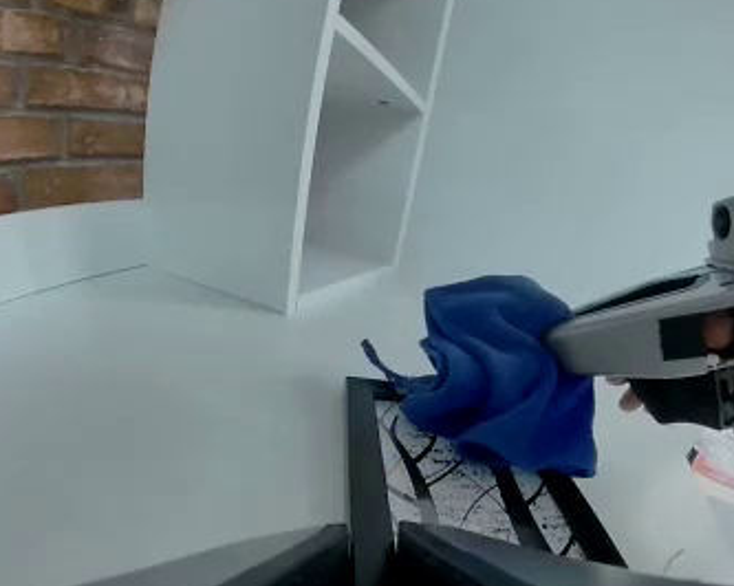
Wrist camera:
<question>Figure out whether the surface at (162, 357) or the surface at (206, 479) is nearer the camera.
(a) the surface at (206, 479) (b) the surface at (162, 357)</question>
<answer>(a)</answer>
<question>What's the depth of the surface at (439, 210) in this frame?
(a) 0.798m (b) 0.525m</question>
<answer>(b)</answer>
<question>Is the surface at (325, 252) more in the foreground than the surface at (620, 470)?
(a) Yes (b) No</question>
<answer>(b)</answer>
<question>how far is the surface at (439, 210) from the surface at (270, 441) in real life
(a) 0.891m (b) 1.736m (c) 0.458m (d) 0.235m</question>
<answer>(c)</answer>
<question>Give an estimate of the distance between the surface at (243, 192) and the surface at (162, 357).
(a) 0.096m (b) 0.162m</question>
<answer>(b)</answer>
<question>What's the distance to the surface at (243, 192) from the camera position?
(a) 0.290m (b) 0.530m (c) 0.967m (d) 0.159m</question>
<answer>(a)</answer>
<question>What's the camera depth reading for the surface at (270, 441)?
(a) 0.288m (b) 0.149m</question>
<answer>(b)</answer>
